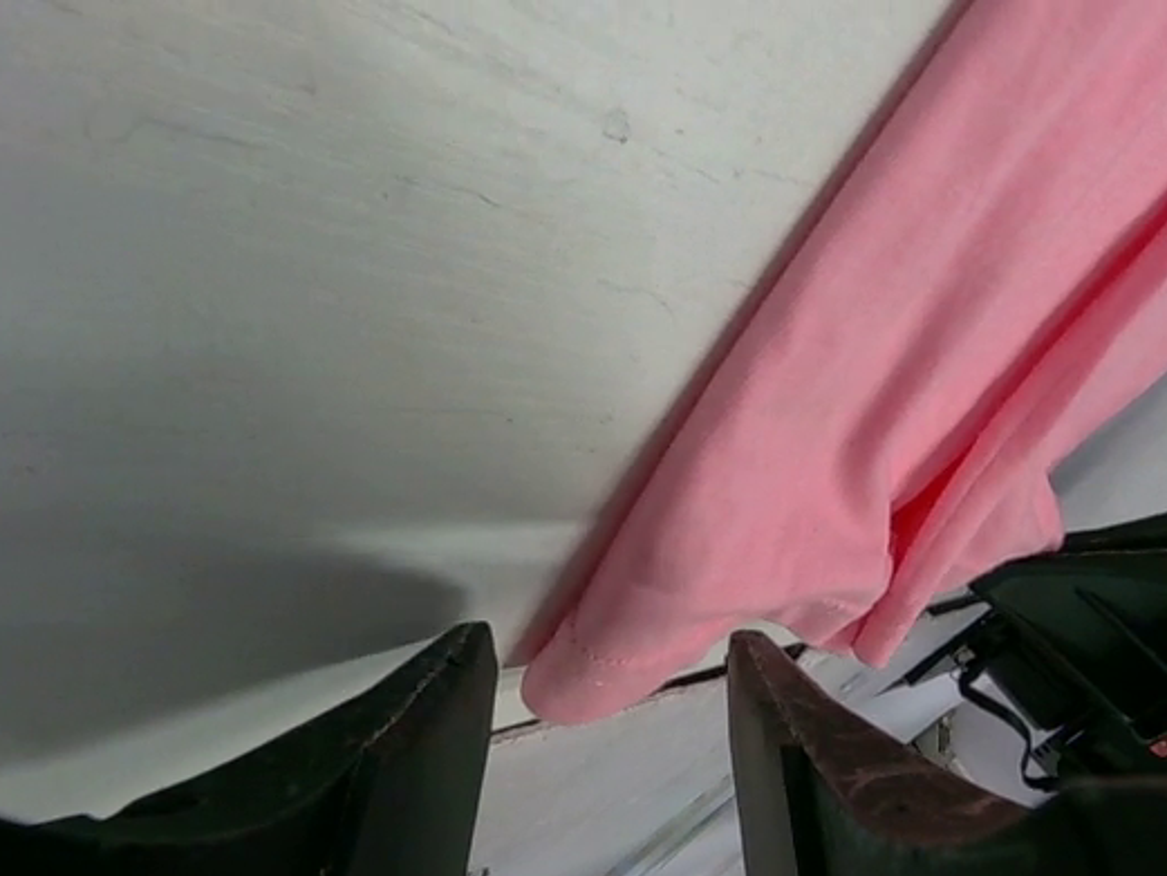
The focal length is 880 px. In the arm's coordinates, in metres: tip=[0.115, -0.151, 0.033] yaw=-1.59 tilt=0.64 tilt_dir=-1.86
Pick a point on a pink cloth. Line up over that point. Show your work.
Pink cloth: pixel (1091, 173)
Where the gripper would land: (550, 568)
Gap right in the picture ~ 0.103 m
Gap up in the picture ~ 0.043 m
Picture right, in the arm's axes = (cos(yaw), sin(yaw)) = (cos(-1.59), sin(-1.59)) = (-0.019, -1.000)
Picture up, in the arm's axes = (-sin(yaw), cos(yaw)) = (1.000, -0.019)
Move = gap right * picture right + gap up * picture up = 0.103 * (-0.019, -1.000) + 0.043 * (1.000, -0.019) = (0.041, -0.104) m
New position = tip + move = (0.115, -0.151) + (0.041, -0.104) = (0.156, -0.255) m
Distance to move = sqrt(0.041**2 + (-0.104)**2) = 0.112 m
Lined up before moving (within 0.02 m)? 0.112 >= 0.02, so no
